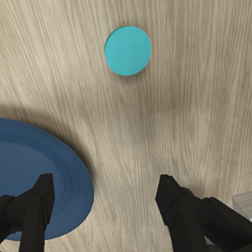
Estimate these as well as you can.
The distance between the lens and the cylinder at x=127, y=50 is 14.4 centimetres.
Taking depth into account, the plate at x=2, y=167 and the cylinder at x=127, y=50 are 19.6 centimetres apart.
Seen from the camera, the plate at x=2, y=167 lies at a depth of 20.5 centimetres.
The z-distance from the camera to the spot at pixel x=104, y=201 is 25.8 centimetres.
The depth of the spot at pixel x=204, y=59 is 18.4 centimetres.
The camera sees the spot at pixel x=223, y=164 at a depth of 24.8 centimetres.
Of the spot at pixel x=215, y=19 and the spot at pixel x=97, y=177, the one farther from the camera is the spot at pixel x=97, y=177.
